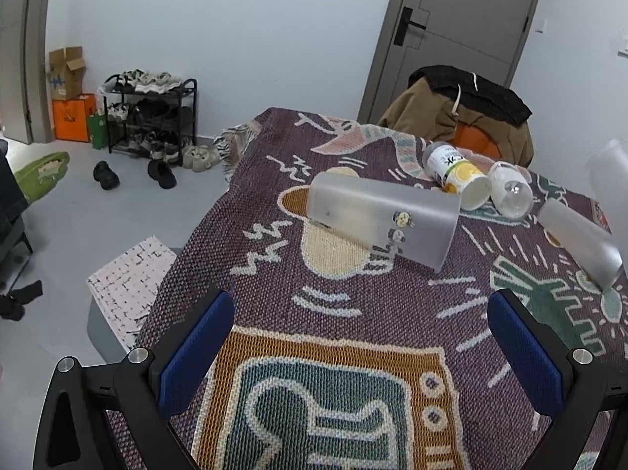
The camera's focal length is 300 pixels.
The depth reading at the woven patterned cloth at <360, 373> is 7.8 inches.
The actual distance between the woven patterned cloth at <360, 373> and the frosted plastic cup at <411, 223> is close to 5.6 inches.
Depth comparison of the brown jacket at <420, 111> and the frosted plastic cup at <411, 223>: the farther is the brown jacket.
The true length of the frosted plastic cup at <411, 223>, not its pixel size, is 5.9 inches.
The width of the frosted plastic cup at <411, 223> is 2.6 inches.
